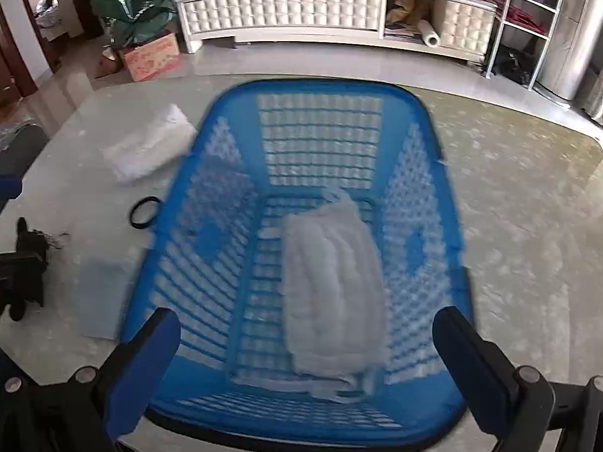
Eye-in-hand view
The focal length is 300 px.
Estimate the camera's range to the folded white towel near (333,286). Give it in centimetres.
29.5 centimetres or so.
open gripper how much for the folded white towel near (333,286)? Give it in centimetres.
Approximately 10.4 centimetres.
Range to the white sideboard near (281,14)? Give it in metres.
That's 1.379 metres.
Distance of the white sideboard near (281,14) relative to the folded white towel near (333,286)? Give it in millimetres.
~1648 millimetres
